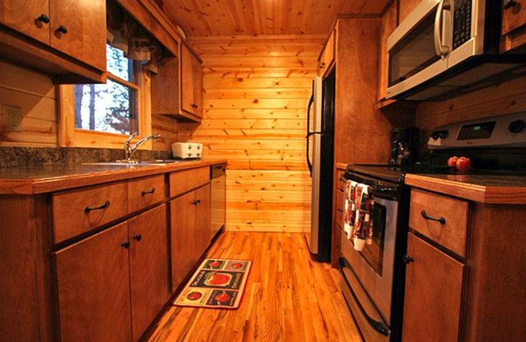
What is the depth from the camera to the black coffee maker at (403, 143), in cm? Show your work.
Edges: (405, 127), (405, 165)
Physical size across the view ≈ 28.5 cm
Apparent size = 165 − 127 = 38 px
Focal length ≈ 250 px
Depth = focal length × physical size ÷ apparent size = 250 × 28.5 ÷ 38 = 187.5 cm
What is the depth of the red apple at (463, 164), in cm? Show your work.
Edges: (463, 156), (463, 173)
Physical size across the view ≈ 8.3 cm
Apparent size = 173 − 156 = 17 px
Depth = focal length × physical size ÷ apparent size = 250 × 8.3 ÷ 17 = 122.1 cm
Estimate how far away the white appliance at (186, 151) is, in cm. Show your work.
Edges: (171, 150), (202, 150)
Physical size across the view ≈ 34.8 cm
Apparent size = 202 − 171 = 31 px
Depth = focal length × physical size ÷ apparent size = 250 × 34.8 ÷ 31 = 280.6 cm
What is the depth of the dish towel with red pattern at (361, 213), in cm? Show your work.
Edges: (364, 184), (361, 251)
Physical size across the view ≈ 33.7 cm
Apparent size = √((364 − 361)² + (251 − 184)²) = 67 px
Depth = focal length × physical size ÷ apparent size = 250 × 33.7 ÷ 67 = 125.7 cm
